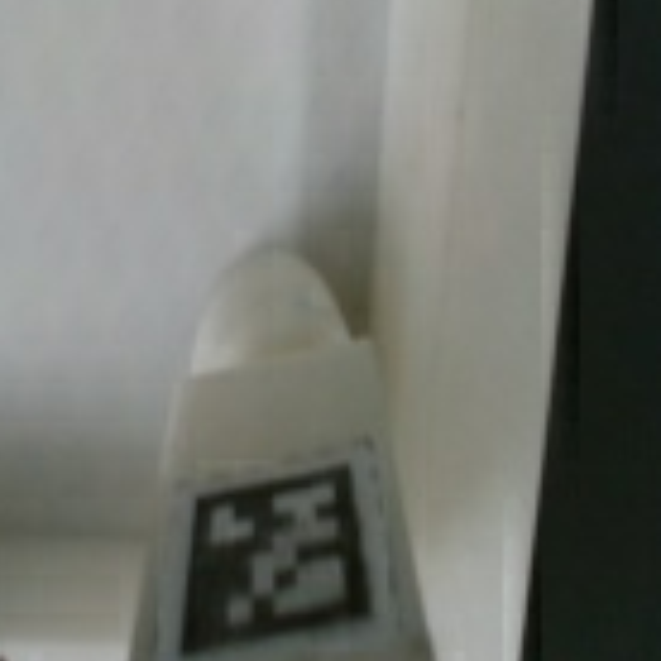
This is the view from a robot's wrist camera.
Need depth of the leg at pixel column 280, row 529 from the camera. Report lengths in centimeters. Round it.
About 8 cm

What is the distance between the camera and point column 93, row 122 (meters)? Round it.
About 0.14 m

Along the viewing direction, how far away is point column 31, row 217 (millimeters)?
About 141 mm

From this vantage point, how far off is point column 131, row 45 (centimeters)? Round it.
About 14 cm

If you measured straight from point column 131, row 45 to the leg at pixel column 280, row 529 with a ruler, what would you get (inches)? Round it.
About 3 in

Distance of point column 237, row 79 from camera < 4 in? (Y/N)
N

